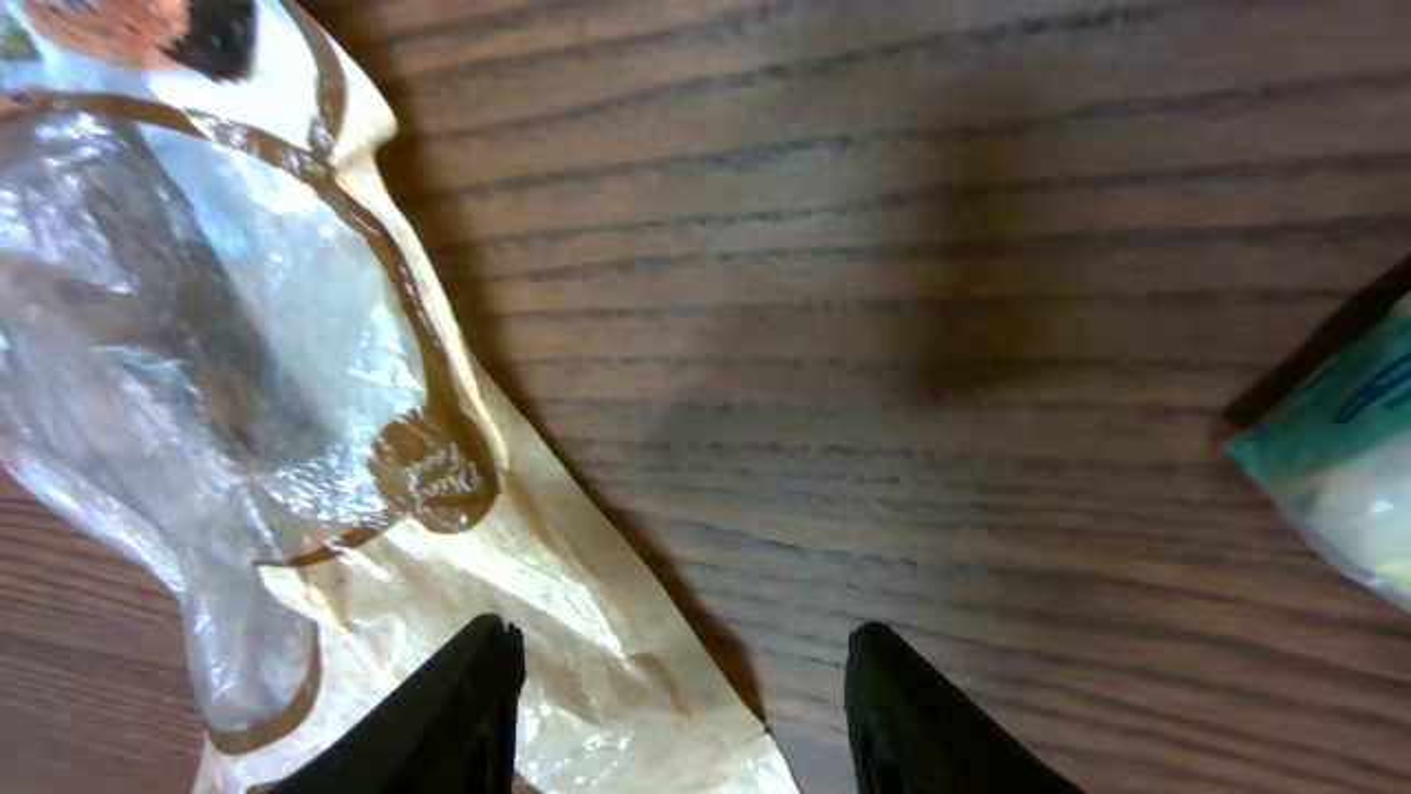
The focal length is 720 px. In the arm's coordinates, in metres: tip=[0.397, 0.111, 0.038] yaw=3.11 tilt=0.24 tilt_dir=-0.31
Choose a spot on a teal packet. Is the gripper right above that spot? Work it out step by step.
Teal packet: pixel (1326, 448)
Spot straight below the gripper: (753, 499)
Offset right in the picture ≈ 0.078 m
Offset up in the picture ≈ 0.026 m
Picture right, in the arm's axes = (cos(yaw), sin(yaw)) = (cos(3.11), sin(3.11)) = (-1.000, 0.032)
Picture up, in the arm's axes = (-sin(yaw), cos(yaw)) = (-0.032, -1.000)
Move = offset right · picture right + offset up · picture up = 0.078 · (-1.000, 0.032) + 0.026 · (-0.032, -1.000) = (-0.079, -0.024) m
Target = tip + move = (0.397, 0.111) + (-0.079, -0.024) = (0.318, 0.087) m
Distance to move = √((-0.079)² + (-0.024)²) = 0.083 m
Lined up (within 0.02 m)? 0.083 ≥ 0.02, so no
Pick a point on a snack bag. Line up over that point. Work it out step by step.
Snack bag: pixel (261, 422)
Spot straight below the gripper: (753, 499)
Offset right in the picture ≈ -0.091 m
Offset up in the picture ≈ 0.013 m
Picture right, in the arm's axes = (cos(yaw), sin(yaw)) = (cos(3.11), sin(3.11)) = (-1.000, 0.032)
Picture up, in the arm's axes = (-sin(yaw), cos(yaw)) = (-0.032, -1.000)
Move = offset right · picture right + offset up · picture up = -0.091 · (-1.000, 0.032) + 0.013 · (-0.032, -1.000) = (0.091, -0.016) m
Target = tip + move = (0.397, 0.111) + (0.091, -0.016) = (0.488, 0.095) m
Distance to move = √(0.091² + (-0.016)²) = 0.092 m
Lined up before moving (within 0.02 m)? 0.092 ≥ 0.02, so no
